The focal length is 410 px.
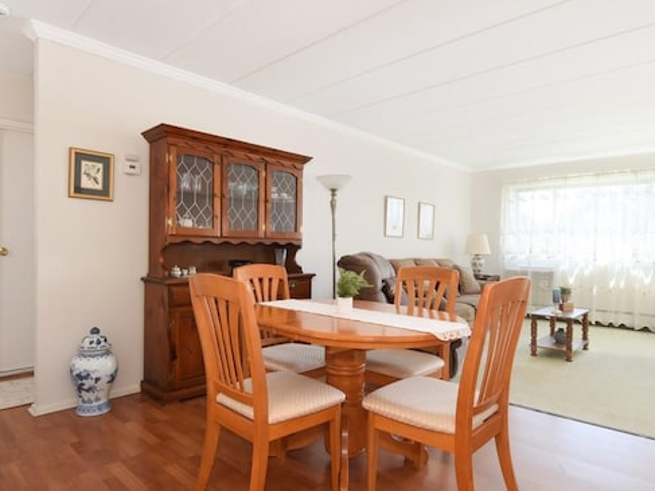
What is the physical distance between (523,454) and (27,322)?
3.78 meters

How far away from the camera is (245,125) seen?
3.79m

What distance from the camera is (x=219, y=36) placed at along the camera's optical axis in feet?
8.99

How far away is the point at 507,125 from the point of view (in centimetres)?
471

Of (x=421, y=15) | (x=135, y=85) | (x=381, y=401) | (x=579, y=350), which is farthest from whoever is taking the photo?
(x=579, y=350)

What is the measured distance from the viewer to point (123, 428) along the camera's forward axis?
2414mm

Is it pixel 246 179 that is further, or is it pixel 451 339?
pixel 246 179

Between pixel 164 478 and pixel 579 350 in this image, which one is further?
pixel 579 350

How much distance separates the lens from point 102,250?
289 cm

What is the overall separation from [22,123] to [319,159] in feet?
8.77

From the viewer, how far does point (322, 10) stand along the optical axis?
242 cm

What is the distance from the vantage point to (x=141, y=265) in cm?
308

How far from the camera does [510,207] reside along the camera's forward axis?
688 centimetres

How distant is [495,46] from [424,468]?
2.66 m

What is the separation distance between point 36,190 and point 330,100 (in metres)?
2.53

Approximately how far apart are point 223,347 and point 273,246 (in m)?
2.19

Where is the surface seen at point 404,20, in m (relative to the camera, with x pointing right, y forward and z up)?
(0.46, 2.54, 1.37)

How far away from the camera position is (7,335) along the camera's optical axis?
3.30 m

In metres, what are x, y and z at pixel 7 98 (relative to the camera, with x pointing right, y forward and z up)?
(-2.53, 3.21, 1.16)

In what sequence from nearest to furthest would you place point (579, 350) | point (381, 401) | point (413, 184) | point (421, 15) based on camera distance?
point (381, 401)
point (421, 15)
point (579, 350)
point (413, 184)

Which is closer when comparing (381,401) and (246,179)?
(381,401)

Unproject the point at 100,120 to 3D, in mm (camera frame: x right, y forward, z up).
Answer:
(-1601, 2874, 880)

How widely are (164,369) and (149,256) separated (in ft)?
2.78
